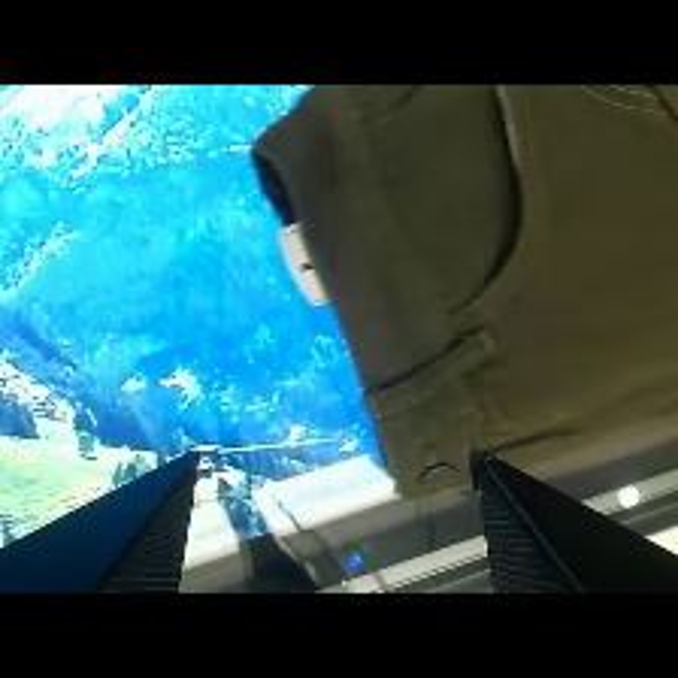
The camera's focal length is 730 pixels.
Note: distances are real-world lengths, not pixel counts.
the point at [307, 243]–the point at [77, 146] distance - 7.7 cm
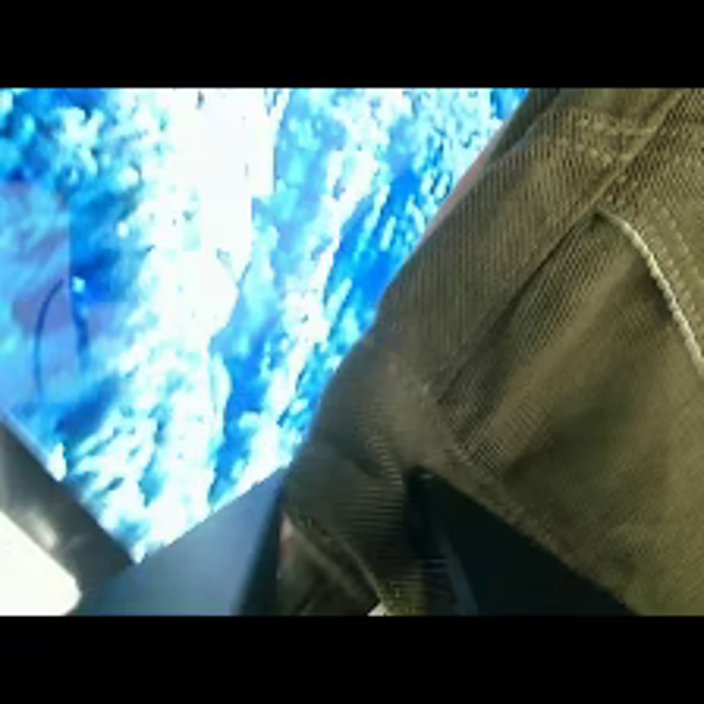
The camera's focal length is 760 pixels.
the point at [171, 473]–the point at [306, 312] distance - 6.3 cm
